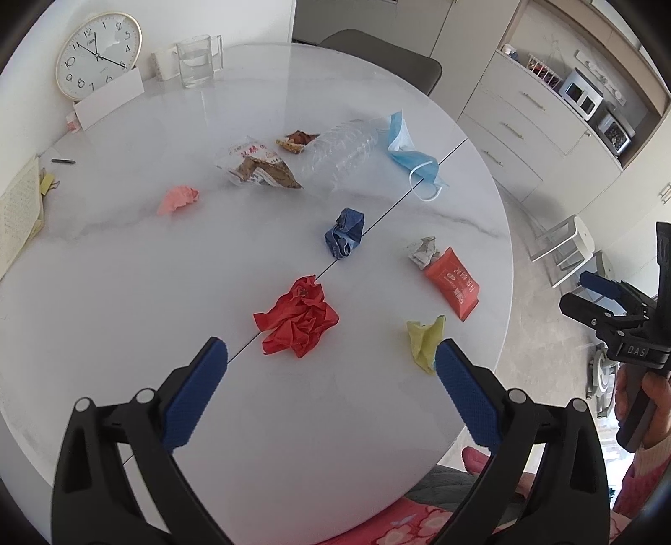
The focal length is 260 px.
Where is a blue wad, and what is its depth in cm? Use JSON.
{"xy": [345, 233], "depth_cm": 29.3}
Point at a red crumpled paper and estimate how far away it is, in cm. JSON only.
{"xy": [298, 321], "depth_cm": 21.6}
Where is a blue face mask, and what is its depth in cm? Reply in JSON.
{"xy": [409, 157], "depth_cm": 35.3}
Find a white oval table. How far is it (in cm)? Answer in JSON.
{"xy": [126, 294], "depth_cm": 23.2}
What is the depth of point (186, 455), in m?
0.178
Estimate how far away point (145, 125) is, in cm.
35.5
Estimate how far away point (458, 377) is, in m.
0.085
